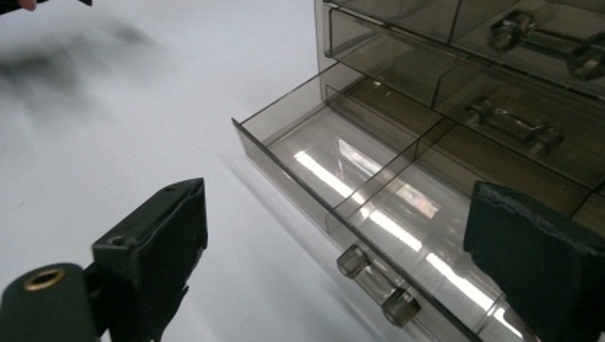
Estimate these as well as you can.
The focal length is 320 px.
<question>Of the two, the spot at pixel x=560, y=149 and the spot at pixel x=58, y=162, which is closest to the camera?
A) the spot at pixel x=58, y=162
B) the spot at pixel x=560, y=149</question>
<answer>B)</answer>
<question>Of the two, the spot at pixel x=298, y=306 and the spot at pixel x=108, y=122, which is closest to the camera?
A) the spot at pixel x=108, y=122
B) the spot at pixel x=298, y=306</question>
<answer>B)</answer>
<question>Of the two, the spot at pixel x=480, y=315 and the spot at pixel x=227, y=281, which is closest to the camera?
A) the spot at pixel x=480, y=315
B) the spot at pixel x=227, y=281</question>
<answer>A)</answer>
